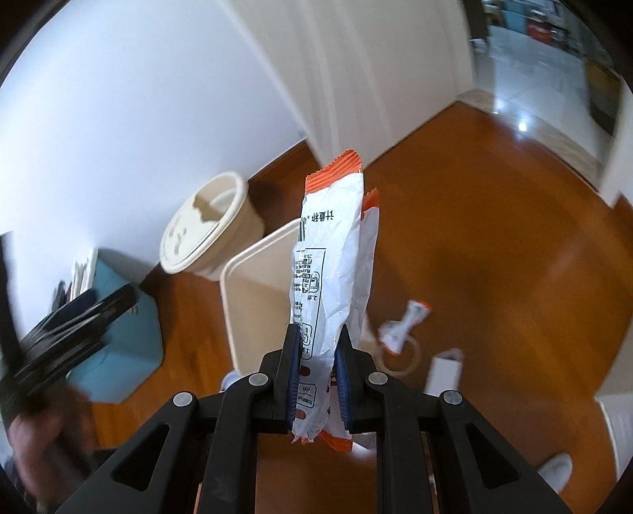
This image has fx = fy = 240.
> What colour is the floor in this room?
Reddish brown
> Between pixel <271, 241> and pixel <429, 171>, which is nearer the lens?
pixel <271, 241>
> Work out how far the point at <444, 372> is from the crumpled wrapper at <405, 324>. Report lengths in centimetres.
Around 13.9 cm.
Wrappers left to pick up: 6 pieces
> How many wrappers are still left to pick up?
There are 6 pieces left to pick up.
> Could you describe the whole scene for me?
A gripper is holding a white wrapper with orange ends and printed text above an open cream-coloured bin. A round lidded container and a blue box stand near the white wall, and a few small white items lie on the shiny floor. Another gripper and a blurry hand are on the left, and a doorway at the top right leads to a tiled area.
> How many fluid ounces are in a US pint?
There are 16 US fluid ounces in a US pint.
> What depth does the camera see the crumpled wrapper at <405, 324> at in centimetres?
It's about 48.1 cm away.
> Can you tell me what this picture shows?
A black gripper holds up a crumpled white and orange wrapper in a room with a glossy wooden floor.
> I want to know how far the point at <444, 372> is from the camera. Report lengths in centimetres.
The camera is 37.3 cm from the point at <444, 372>.
